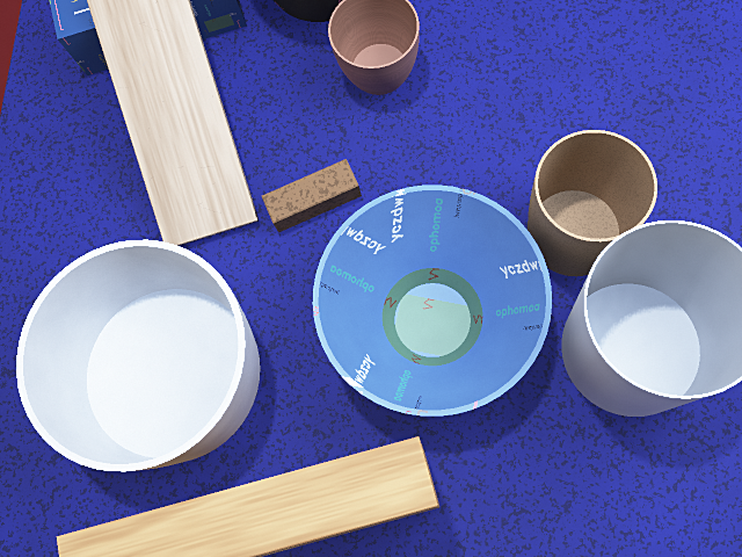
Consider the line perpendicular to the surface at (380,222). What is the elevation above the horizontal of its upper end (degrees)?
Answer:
Around 32 degrees
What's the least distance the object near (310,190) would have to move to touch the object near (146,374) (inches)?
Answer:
Around 2.1 in
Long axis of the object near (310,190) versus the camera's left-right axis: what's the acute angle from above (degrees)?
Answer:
Around 24 degrees
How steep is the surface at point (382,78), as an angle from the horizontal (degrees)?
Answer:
Around 85 degrees
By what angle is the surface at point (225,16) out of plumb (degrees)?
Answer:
Around 0 degrees
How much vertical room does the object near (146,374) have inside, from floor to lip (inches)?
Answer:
Around 2.6 in
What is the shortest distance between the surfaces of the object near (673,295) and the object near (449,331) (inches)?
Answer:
Around 0.5 in
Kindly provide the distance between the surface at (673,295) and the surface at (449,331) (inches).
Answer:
Around 5.3 in
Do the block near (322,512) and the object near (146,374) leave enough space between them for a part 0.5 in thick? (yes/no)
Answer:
Yes
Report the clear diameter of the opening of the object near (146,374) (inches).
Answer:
Around 4.6 in
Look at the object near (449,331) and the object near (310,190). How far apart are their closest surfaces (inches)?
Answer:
Around 1.8 in
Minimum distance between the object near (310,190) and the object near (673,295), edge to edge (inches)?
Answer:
Around 5.9 in
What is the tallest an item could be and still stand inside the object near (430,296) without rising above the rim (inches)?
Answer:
Around 2.3 in
